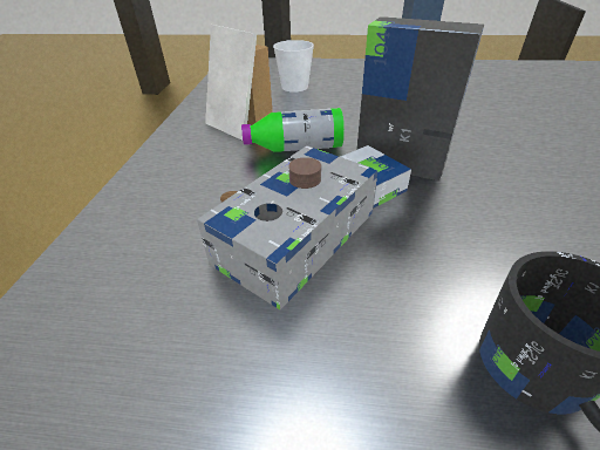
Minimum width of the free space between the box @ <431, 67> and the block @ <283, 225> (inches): 4
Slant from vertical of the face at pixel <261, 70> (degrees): 0
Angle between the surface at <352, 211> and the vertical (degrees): 0
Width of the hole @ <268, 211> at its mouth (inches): 1
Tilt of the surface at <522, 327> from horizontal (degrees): 88
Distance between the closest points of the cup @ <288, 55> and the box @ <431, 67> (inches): 10
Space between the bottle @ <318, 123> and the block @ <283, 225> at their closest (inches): 3
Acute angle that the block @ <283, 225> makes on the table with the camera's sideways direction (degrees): 53
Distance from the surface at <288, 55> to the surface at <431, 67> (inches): 14
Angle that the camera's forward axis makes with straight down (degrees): 49
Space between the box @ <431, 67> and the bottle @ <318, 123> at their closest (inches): 1
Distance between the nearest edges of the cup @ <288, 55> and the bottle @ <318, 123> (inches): 8
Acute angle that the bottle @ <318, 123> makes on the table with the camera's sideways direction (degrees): 6
